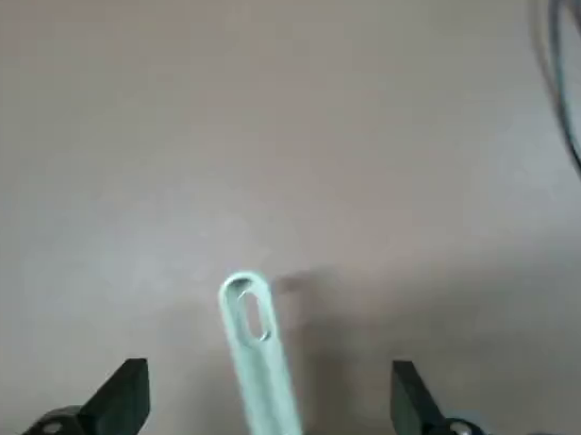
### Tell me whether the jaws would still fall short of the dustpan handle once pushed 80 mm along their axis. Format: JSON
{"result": true}

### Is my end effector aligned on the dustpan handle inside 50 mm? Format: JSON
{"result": false}

